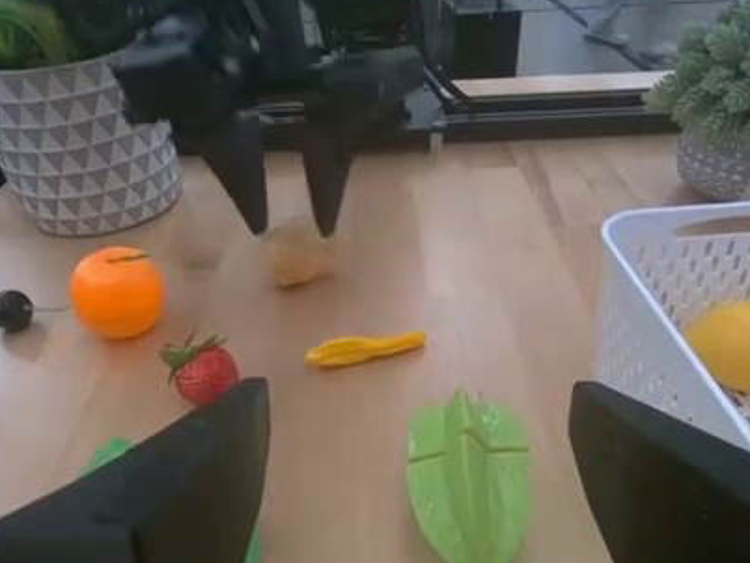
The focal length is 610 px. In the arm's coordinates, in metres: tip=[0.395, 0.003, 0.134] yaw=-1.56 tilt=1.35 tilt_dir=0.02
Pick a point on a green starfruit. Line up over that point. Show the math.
Green starfruit: at (471, 483)
Where the gripper would land: below the picture
Offset right in the picture ≈ 0.026 m
Offset up in the picture ≈ 0.078 m
Picture right, in the arm's axes = (cos(yaw), sin(yaw)) = (cos(-1.56), sin(-1.56)) = (0.011, -1.000)
Picture up, in the arm's axes = (-sin(yaw), cos(yaw)) = (1.000, 0.011)
Move = offset right × picture right + offset up × picture up = 0.026 × (0.011, -1.000) + 0.078 × (1.000, 0.011) = (0.078, -0.025) m
Goal = tip + move = (0.395, 0.003) + (0.078, -0.025) = (0.473, -0.022) m
Length of the move = √(0.078² + (-0.025)²) = 0.082 m
Lined up before the move (within 0.02 m)? 0.082 ≥ 0.02, so no
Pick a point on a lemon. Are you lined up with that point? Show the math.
Lemon: at (749, 340)
Where the gripper would land: below the picture
Offset right in the picture ≈ 0.165 m
Offset up in the picture ≈ 0.148 m
Picture right, in the arm's axes = (cos(yaw), sin(yaw)) = (cos(-1.56), sin(-1.56)) = (0.011, -1.000)
Picture up, in the arm's axes = (-sin(yaw), cos(yaw)) = (1.000, 0.011)
Move = offset right × picture right + offset up × picture up = 0.165 × (0.011, -1.000) + 0.148 × (1.000, 0.011) = (0.150, -0.163) m
Goal = tip + move = (0.395, 0.003) + (0.150, -0.163) = (0.545, -0.160) m
Length of the move = √(0.150² + (-0.163)²) = 0.222 m
Lined up (within 0.02 m)? 0.222 ≥ 0.02, so no
